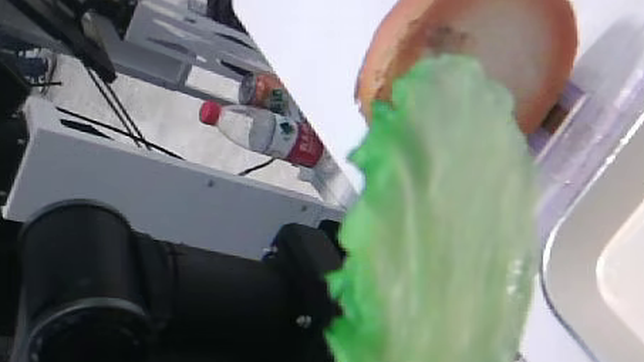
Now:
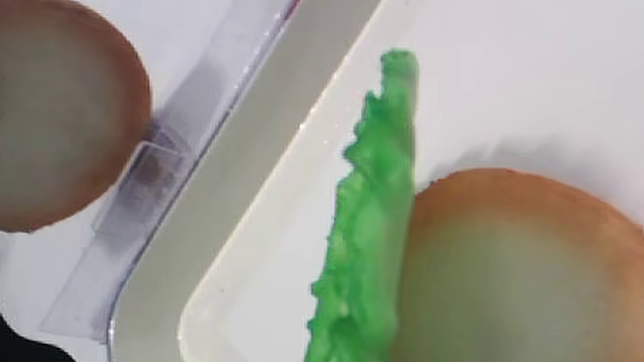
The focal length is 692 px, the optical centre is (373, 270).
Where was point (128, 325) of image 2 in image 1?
[562, 254]
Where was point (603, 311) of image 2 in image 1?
out of view
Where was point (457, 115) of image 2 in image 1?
out of view
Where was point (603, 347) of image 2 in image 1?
out of view
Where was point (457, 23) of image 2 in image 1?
out of view
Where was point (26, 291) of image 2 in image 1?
hidden
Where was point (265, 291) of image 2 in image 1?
out of view
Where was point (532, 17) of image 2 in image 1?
out of view
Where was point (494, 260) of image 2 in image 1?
out of view
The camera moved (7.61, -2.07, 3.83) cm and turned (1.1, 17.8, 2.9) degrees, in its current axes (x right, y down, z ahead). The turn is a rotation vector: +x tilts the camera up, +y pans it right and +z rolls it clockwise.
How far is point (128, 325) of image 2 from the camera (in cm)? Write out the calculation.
Match in image 1: (562, 254)
Lens distortion: small
Corrected for the turn = (562, 254) rotated by (-1.1, -17.8, -2.9) degrees = (342, 264)
Disparity in x = 342 - 128 = 214 px
Pixels from centre = 342 - 373 = -31 px
Depth = (focal length * move right - pixels from centre * move ahead) / disparity = (692 * 7.61 - (-31) * 3.83) / 214 = (5266.12 - (-118.73)) / 214 = 5384.85 / 214 = 25.2 cm
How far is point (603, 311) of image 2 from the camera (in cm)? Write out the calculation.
Match in image 1: out of view, so can't triangulate
Depth ≈ 16.7 cm
